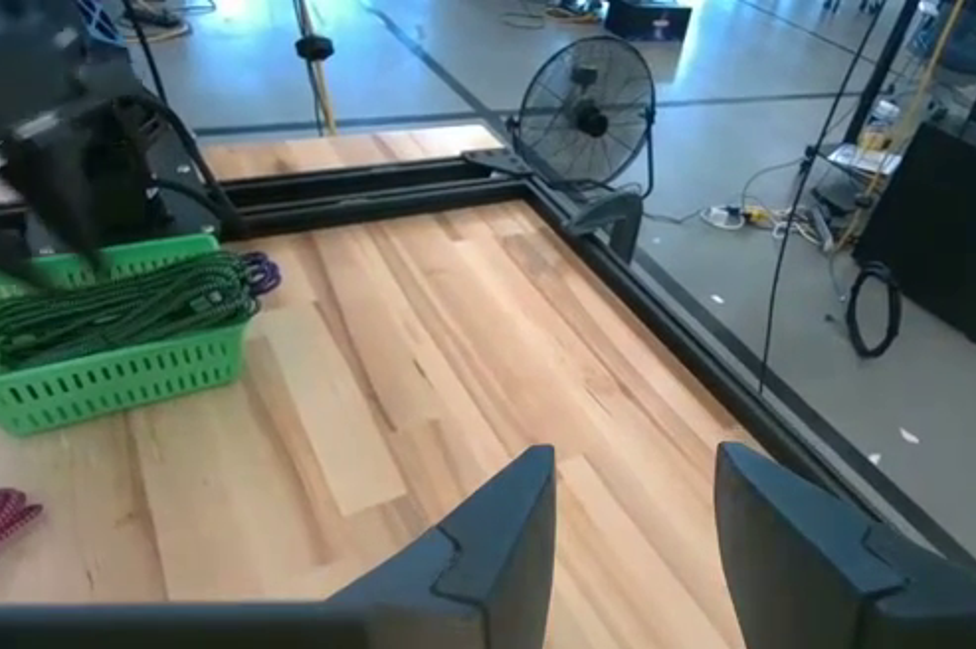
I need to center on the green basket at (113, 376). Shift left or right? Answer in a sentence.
The green basket at (113, 376) is positioned to the gripper's left.
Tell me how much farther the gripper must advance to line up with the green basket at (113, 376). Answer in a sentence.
The approach depth from the fingertips to the green basket at (113, 376) is about 10.0 inches.
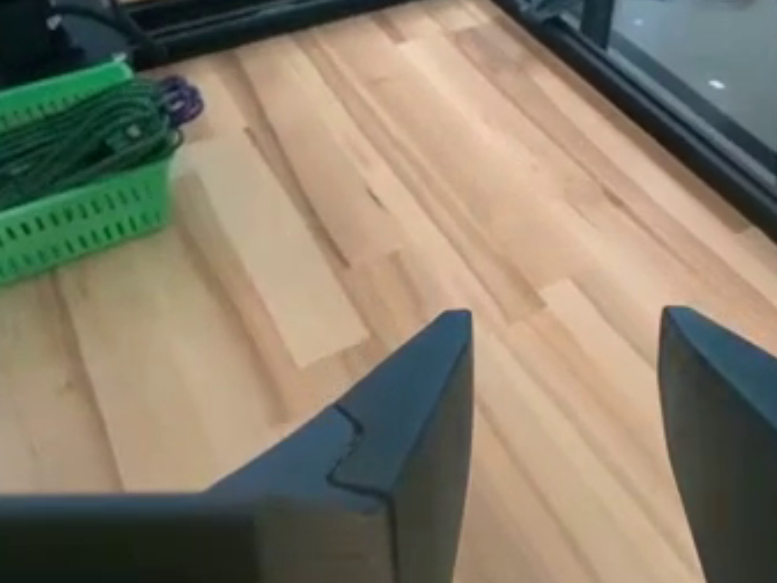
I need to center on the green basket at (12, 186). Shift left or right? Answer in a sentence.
The green basket at (12, 186) is positioned to the gripper's left.
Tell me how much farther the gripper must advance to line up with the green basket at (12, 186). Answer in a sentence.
The approach depth from the fingertips to the green basket at (12, 186) is about 11.2 inches.
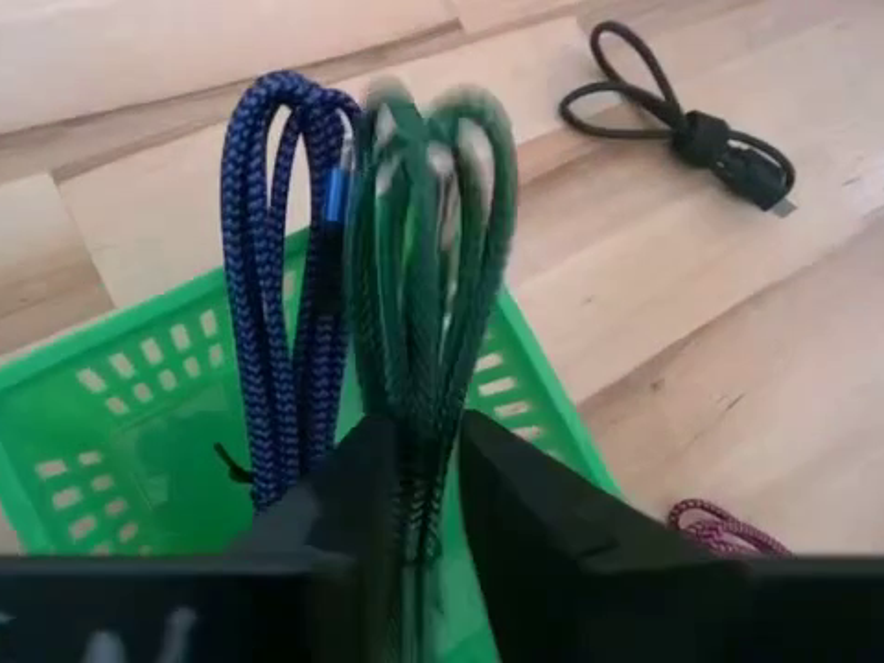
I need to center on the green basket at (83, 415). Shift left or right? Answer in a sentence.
The green basket at (83, 415) is positioned to the gripper's left.
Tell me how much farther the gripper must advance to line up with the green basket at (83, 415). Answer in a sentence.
The approach depth from the fingertips to the green basket at (83, 415) is about 1.3 inches.
